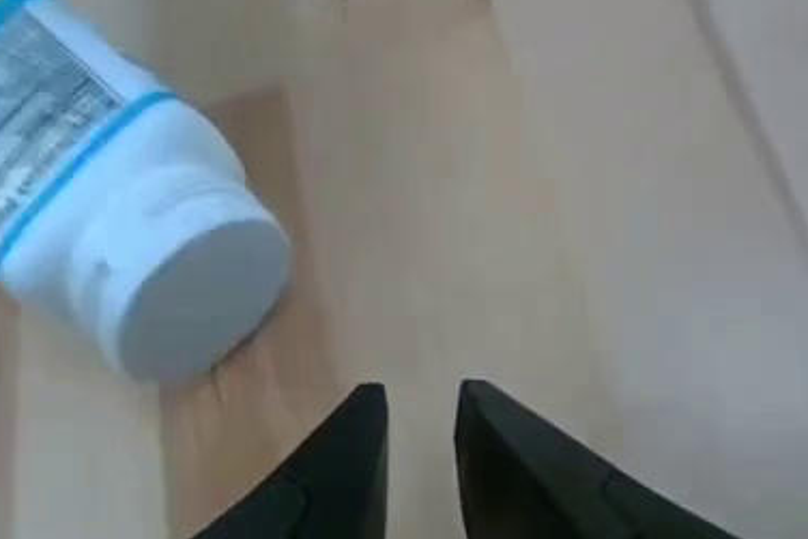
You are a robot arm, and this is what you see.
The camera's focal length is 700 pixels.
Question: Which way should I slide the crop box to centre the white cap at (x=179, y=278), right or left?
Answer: Left

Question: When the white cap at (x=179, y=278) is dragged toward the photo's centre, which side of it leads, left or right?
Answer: Right

